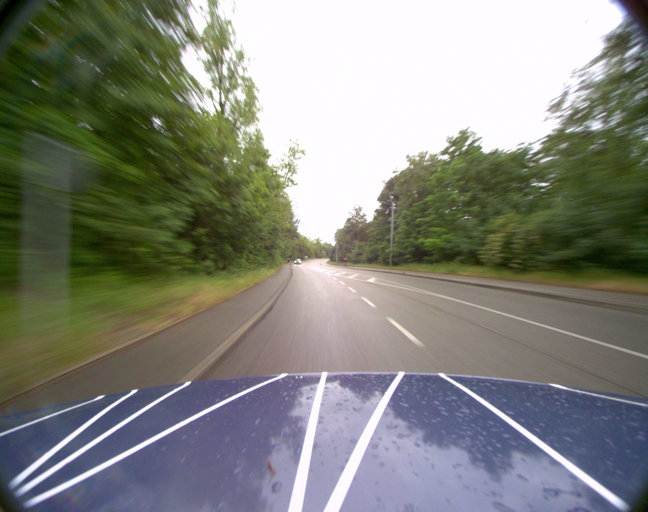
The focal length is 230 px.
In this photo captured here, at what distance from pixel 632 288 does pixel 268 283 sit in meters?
14.6

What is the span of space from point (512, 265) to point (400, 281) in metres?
6.25

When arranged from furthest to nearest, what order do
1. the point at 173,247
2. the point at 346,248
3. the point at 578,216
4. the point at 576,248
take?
the point at 346,248 > the point at 578,216 > the point at 576,248 > the point at 173,247

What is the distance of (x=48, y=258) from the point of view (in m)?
6.38

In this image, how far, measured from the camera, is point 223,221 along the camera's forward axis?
9.62 meters

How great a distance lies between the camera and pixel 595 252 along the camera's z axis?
31.6 ft

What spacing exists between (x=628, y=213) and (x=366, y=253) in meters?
34.2

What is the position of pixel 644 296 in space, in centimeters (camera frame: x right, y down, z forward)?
(1030, 123, 734)

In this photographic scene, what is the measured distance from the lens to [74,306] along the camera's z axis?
14.8 ft

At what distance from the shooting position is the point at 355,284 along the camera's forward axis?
13.0 metres

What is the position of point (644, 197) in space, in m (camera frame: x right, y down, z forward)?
(12.26, -2.35, 8.75)

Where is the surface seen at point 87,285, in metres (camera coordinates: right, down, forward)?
(-5.53, 0.63, 5.29)

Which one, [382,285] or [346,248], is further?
[346,248]

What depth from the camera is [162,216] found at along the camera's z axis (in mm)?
6363

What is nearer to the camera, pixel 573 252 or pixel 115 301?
pixel 115 301

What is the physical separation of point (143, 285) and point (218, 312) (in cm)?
264

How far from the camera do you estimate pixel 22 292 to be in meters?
4.61

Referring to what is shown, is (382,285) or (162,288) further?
(382,285)

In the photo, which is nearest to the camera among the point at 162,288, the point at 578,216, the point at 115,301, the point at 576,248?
the point at 115,301

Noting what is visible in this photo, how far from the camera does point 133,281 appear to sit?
6.61m

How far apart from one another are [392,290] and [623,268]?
923 cm

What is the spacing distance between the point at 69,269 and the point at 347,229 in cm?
5686

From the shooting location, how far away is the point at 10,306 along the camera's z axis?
3974 mm
